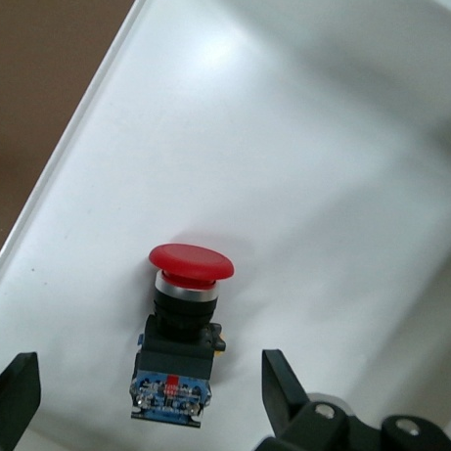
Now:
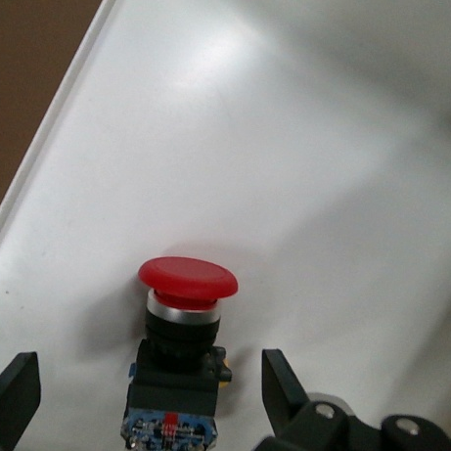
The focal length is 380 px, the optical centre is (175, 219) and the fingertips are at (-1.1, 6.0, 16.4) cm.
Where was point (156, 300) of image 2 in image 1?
[163, 280]
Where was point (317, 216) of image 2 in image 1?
[308, 213]
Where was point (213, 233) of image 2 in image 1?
[215, 224]
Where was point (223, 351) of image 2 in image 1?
[219, 327]
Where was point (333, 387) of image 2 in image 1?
[314, 364]
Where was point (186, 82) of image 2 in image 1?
[195, 91]
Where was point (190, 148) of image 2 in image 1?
[197, 149]
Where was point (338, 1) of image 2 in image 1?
[333, 24]
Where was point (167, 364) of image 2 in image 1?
[171, 334]
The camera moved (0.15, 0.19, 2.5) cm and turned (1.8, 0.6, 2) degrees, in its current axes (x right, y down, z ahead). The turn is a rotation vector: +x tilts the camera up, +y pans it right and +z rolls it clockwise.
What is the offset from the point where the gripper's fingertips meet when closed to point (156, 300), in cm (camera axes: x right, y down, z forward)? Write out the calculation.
In image 1: (163, 280)
Lens distortion: small
Corrected for the turn = (163, 280) rotated by (-1.8, -0.6, -2) degrees = (161, 293)
Shift in y = 293 - 300 = -7 px, too small to triangulate
Estimated depth: about 14.6 cm
Right of the camera = (x - centre x) * depth / focal length = (156 - 175) * 14.6 / 380 = -0.7 cm
Down from the camera = (y - centre y) * depth / focal length = (300 - 219) * 14.6 / 380 = 3.1 cm
From the fingertips = (right, down, depth) - fingertips = (-0.7, 3.1, 14.6) - (-1.1, 6.0, 16.4) = (0.4, -2.9, -1.8) cm
Would closing now pinch that exact spot? no
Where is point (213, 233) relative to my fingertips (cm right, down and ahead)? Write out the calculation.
In image 1: (215, 224)
Lens distortion: small
Corrected for the turn = (215, 224) rotated by (-1.8, -0.6, -2) degrees = (211, 235)
Shift in x = 211 - 213 = -2 px, too small to triangulate
Estimated depth: about 17.3 cm
Right of the camera = (x - centre x) * depth / focal length = (213 - 175) * 17.3 / 380 = 1.7 cm
Down from the camera = (y - centre y) * depth / focal length = (233 - 219) * 17.3 / 380 = 0.6 cm
From the fingertips = (right, down, depth) - fingertips = (1.7, 0.6, 17.3) - (-1.1, 6.0, 16.4) = (2.8, -5.4, 0.9) cm
Would closing now pinch that exact spot? no
